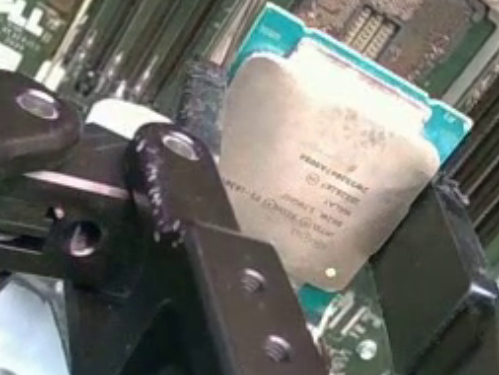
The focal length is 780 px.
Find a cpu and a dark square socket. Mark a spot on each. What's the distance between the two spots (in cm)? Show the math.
Cpu: at (326, 174), depth ≈ 14.5 cm
Dark square socket: at (397, 4), depth ≈ 24.2 cm
Offset in the image plane ≈ 6.3 cm
Depth offset = 24.2 − 14.5 = 9.7 cm
Total distance = √(offset in the image plane² + depth offset²) = √(6.3² + 9.7²) = 11.6 cm
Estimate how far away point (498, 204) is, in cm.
27.9
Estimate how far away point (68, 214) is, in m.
0.102
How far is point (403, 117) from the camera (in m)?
0.142
